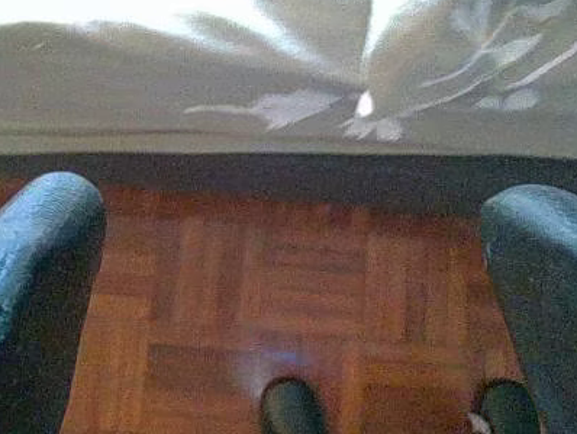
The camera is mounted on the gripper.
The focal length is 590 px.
Input: Which is nearest the camera out of the parquet floor seen at (222, 309) and pixel (210, 45)?
(1) pixel (210, 45)
(2) the parquet floor seen at (222, 309)
Output: (1) pixel (210, 45)
Input: At what distance from the camera does pixel (231, 347) appear?
(1) 1058 mm
(2) 754 mm
Output: (2) 754 mm
Input: Estimate the camera's range to pixel (170, 68).
(1) 1039 mm
(2) 345 mm
(3) 599 mm
Output: (2) 345 mm
